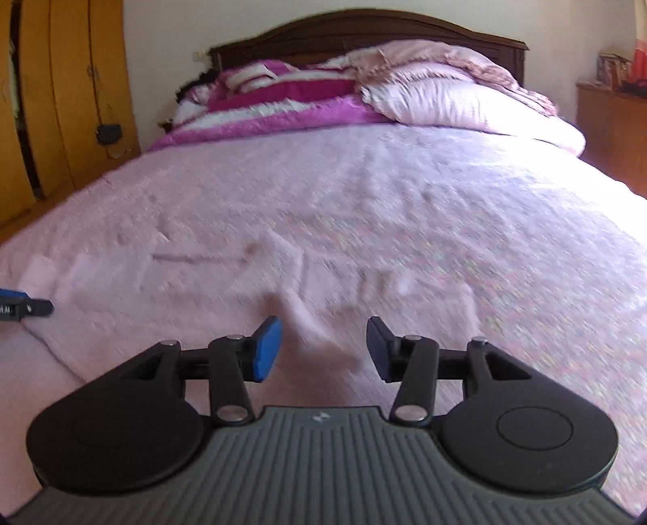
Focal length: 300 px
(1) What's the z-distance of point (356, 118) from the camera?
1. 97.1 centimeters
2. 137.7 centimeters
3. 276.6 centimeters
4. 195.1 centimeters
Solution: 1
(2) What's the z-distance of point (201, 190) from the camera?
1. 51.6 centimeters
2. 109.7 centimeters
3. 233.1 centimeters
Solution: 1
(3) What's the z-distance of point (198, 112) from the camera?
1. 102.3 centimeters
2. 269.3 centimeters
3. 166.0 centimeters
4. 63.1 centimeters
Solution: 3
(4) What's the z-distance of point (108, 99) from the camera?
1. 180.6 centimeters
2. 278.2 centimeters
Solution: 1
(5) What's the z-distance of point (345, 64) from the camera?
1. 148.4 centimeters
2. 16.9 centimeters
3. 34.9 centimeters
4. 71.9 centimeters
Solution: 1
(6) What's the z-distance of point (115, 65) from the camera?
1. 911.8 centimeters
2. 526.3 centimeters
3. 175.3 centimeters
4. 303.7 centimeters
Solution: 3
